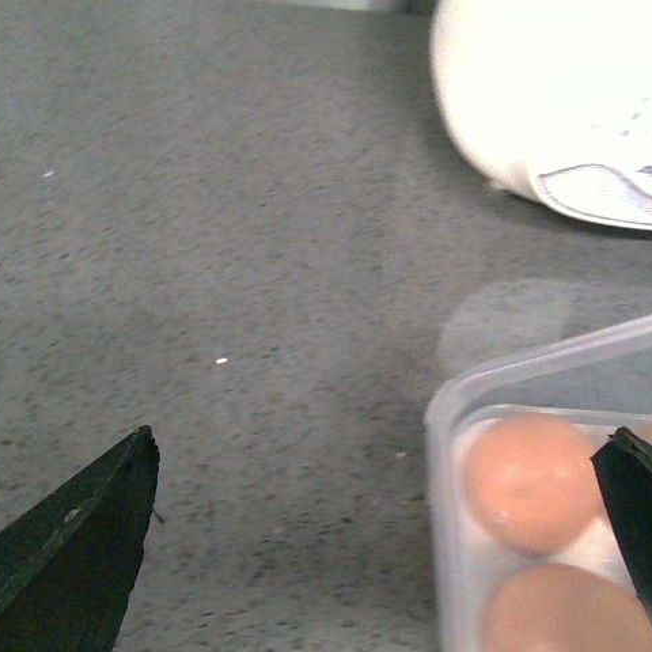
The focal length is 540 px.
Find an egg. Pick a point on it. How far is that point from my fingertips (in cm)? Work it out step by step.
Where the fingertips would meet: pixel (377, 448), depth ≈ 10.2 cm
Egg: pixel (530, 488), depth ≈ 15.7 cm
Forward = object depth - fingertip depth = 15.7 - 10.2 = 5.5 cm
Right of the fingertips ≈ 4.9 cm
Down from the fingertips ≈ 2.3 cm
Total distance = sqrt(forward^2 + right^2 + down^2) = sqrt(5.5^2 + 4.9^2 + 2.3^2) = 7.7 cm
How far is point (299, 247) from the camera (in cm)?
29.7
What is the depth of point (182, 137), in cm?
35.1
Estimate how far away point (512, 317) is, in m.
0.281
